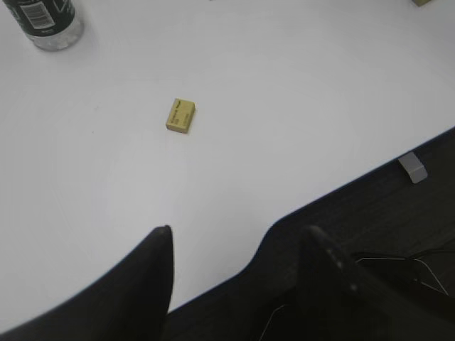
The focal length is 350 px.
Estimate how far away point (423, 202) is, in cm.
103.0
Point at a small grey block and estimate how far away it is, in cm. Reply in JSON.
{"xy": [412, 166], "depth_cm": 103.6}
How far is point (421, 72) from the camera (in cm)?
39.4
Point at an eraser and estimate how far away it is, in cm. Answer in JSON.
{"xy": [180, 115], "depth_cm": 35.2}
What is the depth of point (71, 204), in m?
0.32
